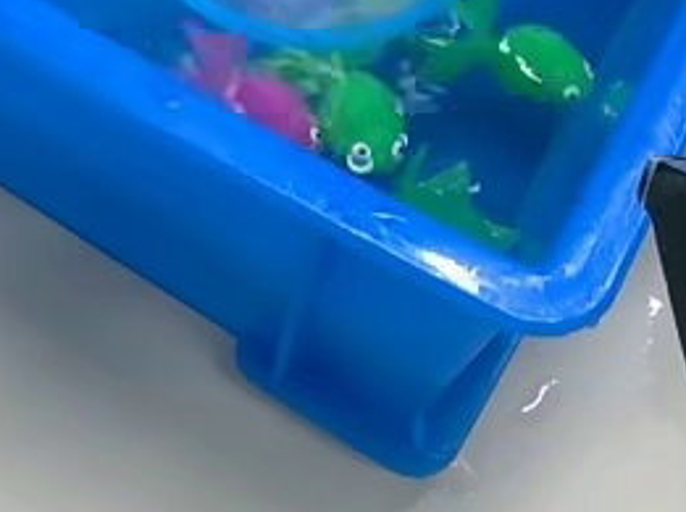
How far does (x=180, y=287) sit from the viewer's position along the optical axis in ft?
0.699

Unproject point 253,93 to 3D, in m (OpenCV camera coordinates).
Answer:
(-0.019, -0.034, 0.211)

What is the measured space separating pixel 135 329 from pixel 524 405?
8.5 cm

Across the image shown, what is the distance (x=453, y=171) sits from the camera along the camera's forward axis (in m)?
0.224

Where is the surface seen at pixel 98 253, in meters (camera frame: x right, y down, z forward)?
(-0.054, -0.001, 0.220)

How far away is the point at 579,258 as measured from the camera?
15.1cm

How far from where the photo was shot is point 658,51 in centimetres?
17.4

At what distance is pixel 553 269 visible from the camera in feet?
0.490

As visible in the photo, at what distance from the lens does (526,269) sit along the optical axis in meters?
0.149

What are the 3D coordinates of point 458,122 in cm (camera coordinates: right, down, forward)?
(2.5, -3.0, 23.1)

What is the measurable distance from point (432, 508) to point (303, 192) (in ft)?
0.298

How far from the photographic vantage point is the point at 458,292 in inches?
5.75

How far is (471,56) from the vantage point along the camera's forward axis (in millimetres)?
229

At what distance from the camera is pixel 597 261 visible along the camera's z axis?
15.1 cm
